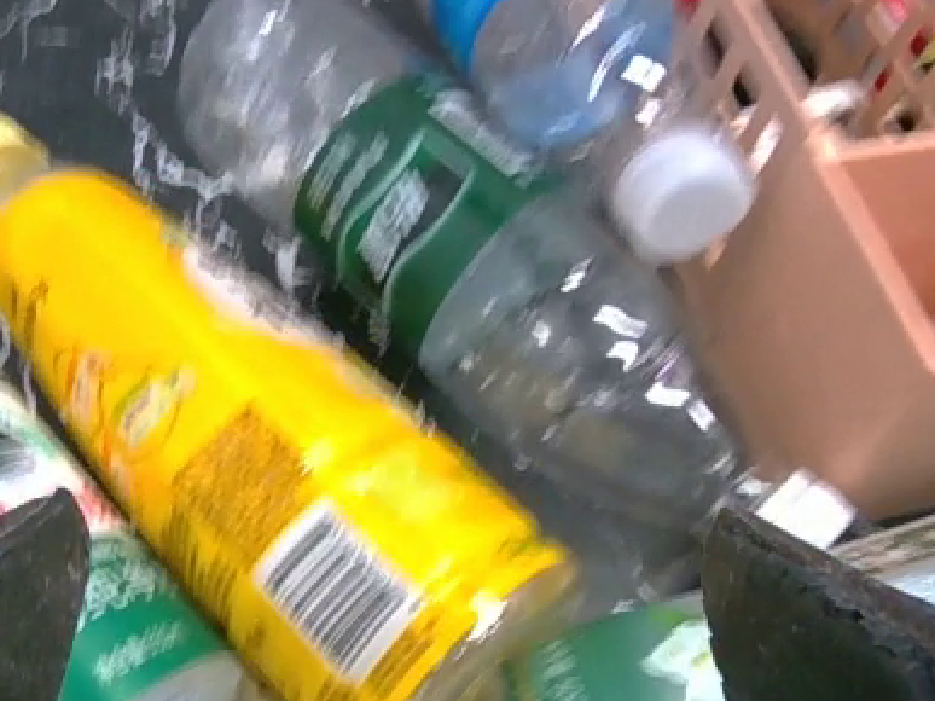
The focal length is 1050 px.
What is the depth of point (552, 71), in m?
0.278
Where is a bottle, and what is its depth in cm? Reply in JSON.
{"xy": [366, 564], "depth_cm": 20.8}
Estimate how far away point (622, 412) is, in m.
0.263
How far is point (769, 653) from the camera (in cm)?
12.1
